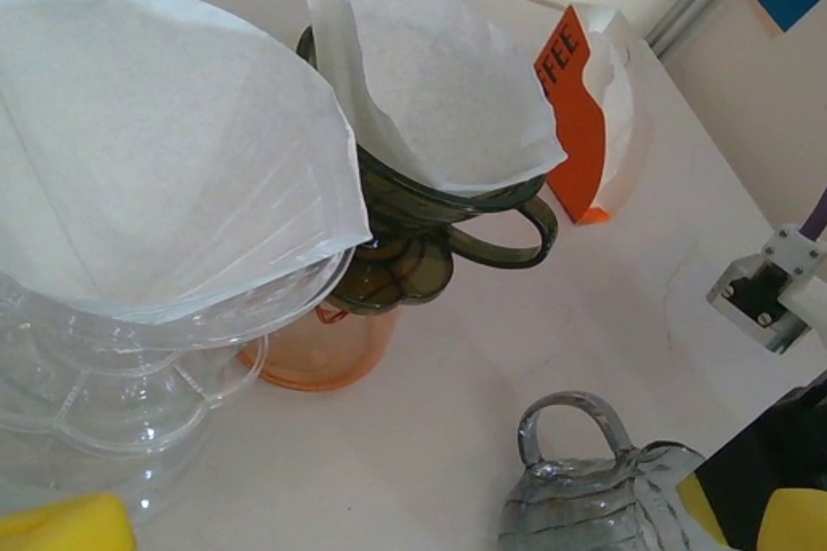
Which way is the grey dripper seen at <619, 546>, left or right of the gripper jaws?
=> right
Along the direction of approach, how far does the grey dripper seen at <619, 546> lie ahead of the tips in cm?
=> 12.8 centimeters
in gripper frame, up/down to the grey dripper seen at <619, 546> in cm?
=> down 14.6 centimeters
